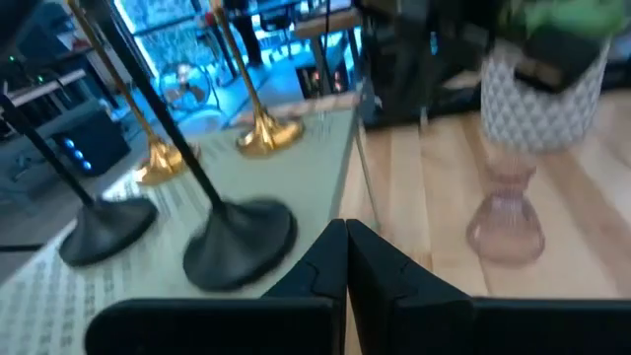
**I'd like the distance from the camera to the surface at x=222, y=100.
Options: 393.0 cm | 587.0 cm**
393.0 cm

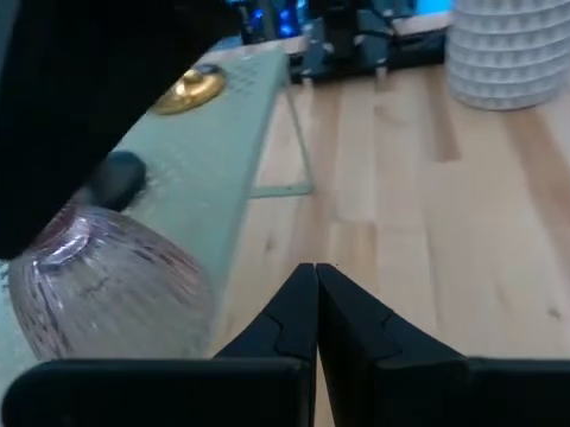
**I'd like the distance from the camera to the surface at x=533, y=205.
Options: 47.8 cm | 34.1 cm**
34.1 cm

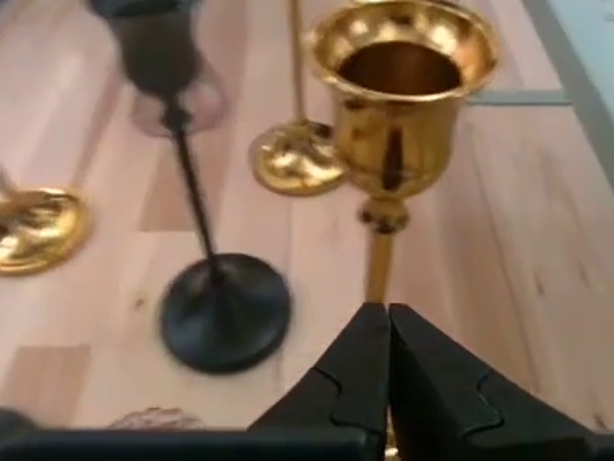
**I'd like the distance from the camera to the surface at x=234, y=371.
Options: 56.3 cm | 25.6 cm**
25.6 cm

